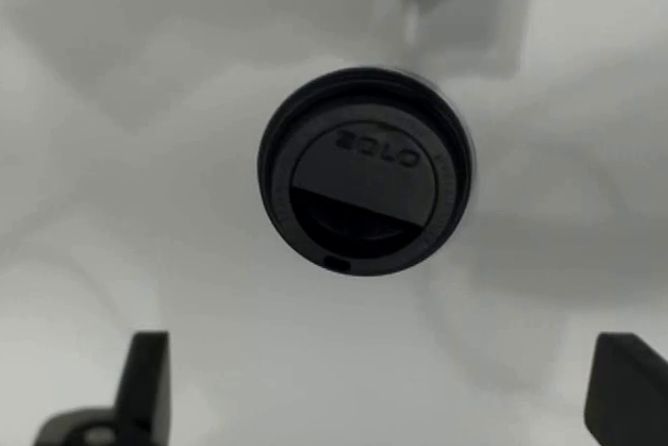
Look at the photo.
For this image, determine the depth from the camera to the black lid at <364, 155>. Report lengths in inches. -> 11.2 in.
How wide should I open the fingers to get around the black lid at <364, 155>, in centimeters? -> 7.9 cm.
